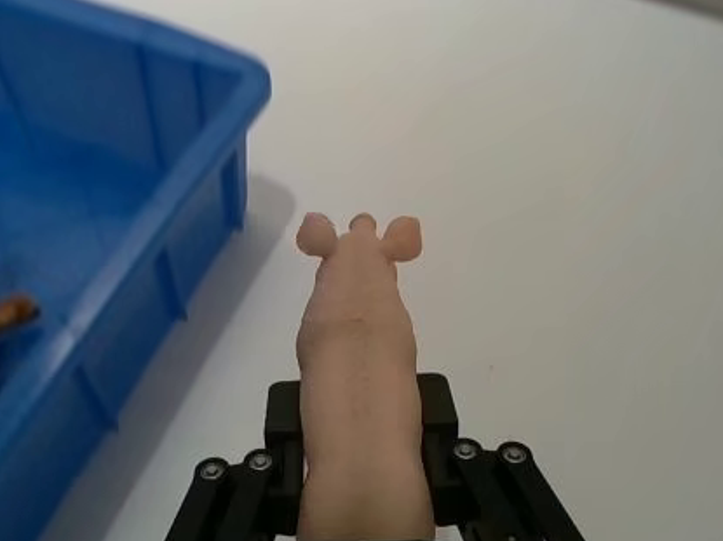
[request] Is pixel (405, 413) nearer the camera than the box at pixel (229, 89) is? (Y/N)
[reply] Y.
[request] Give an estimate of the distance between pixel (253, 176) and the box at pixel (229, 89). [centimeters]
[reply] 6.7 centimeters.
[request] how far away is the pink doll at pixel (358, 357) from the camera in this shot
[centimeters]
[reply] 15.5 centimeters.
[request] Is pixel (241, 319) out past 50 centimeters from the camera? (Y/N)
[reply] N.
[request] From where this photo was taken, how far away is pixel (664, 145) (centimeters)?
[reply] 34.8 centimeters.
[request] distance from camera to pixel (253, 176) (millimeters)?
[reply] 307 millimeters.
